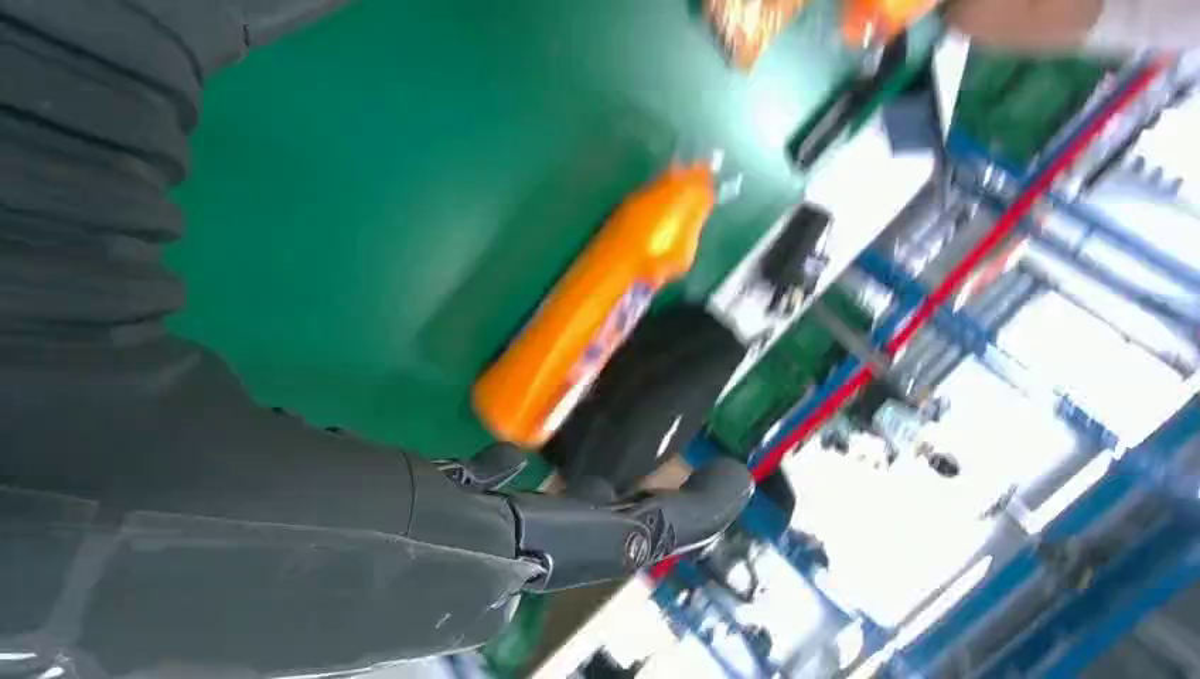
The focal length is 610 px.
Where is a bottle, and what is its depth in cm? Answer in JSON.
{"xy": [638, 253], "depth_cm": 48.3}
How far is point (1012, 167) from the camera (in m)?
2.182
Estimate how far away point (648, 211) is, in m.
0.481
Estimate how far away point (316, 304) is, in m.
0.366
